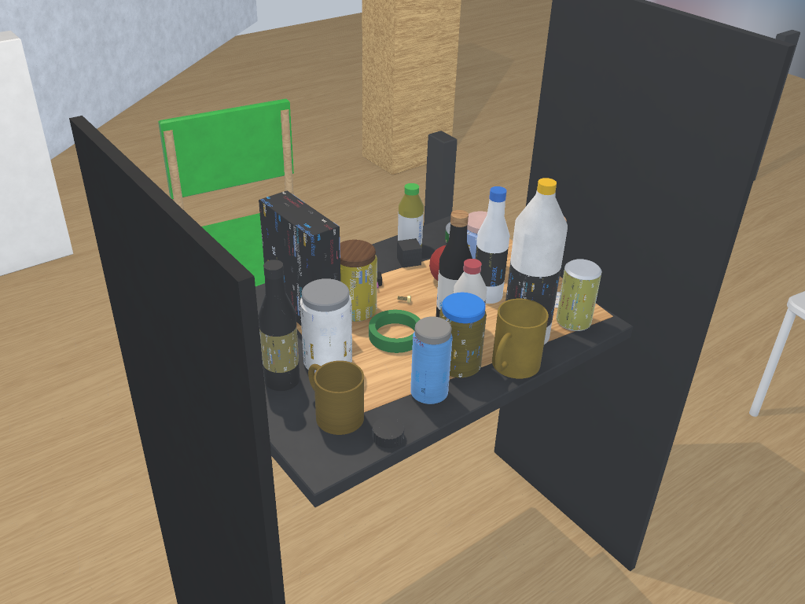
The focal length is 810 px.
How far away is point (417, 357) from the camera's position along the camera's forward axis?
1287 mm

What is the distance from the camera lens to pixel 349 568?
217.4 centimetres

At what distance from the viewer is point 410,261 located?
1.671 metres

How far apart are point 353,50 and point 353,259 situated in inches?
177.21

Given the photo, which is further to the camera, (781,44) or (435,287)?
(435,287)

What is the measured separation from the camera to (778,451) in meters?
2.574

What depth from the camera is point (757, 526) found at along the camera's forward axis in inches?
91.55

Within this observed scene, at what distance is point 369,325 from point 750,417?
69.34 inches

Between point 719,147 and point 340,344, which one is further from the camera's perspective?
point 719,147

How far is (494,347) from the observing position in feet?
4.603

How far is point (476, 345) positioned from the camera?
1356mm

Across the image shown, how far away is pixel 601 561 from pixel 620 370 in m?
0.601

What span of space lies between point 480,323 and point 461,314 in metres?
0.038

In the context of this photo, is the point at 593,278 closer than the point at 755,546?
Yes

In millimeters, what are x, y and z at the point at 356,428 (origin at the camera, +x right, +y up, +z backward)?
(-73, -200, -1285)

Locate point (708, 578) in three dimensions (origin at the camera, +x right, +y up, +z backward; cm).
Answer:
(82.1, -74.1, -217.8)

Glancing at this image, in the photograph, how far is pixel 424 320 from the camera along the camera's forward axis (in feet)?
4.237
